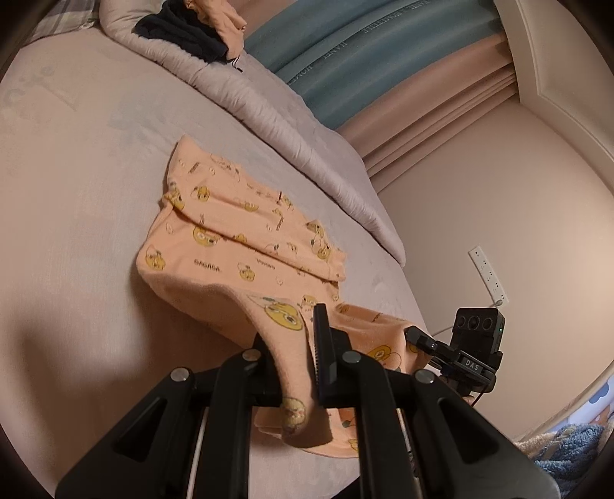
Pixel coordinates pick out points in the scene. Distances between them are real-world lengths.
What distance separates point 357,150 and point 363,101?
1.137 ft

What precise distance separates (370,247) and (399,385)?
761 millimetres

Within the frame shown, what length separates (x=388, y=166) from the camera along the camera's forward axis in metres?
1.589

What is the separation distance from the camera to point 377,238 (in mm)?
925

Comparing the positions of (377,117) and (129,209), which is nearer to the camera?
(129,209)

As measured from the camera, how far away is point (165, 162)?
0.804 feet

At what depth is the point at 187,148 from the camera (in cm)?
26.6

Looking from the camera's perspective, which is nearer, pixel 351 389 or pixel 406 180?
pixel 351 389

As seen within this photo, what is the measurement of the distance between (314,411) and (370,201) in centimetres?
94.6

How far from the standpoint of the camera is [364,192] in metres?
0.964

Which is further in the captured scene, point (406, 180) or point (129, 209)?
point (406, 180)

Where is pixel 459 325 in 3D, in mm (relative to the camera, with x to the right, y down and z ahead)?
(214, 103, 269)

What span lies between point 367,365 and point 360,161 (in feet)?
4.659

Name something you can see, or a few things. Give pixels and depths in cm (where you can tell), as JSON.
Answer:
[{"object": "rolled grey quilt", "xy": [268, 115], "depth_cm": 51.1}, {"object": "wide bed", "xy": [68, 161]}]

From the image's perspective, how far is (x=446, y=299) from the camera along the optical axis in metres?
1.189

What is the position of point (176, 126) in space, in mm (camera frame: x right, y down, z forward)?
(-207, -198, 294)

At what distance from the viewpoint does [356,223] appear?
0.840 m

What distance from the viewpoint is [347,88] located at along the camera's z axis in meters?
1.114
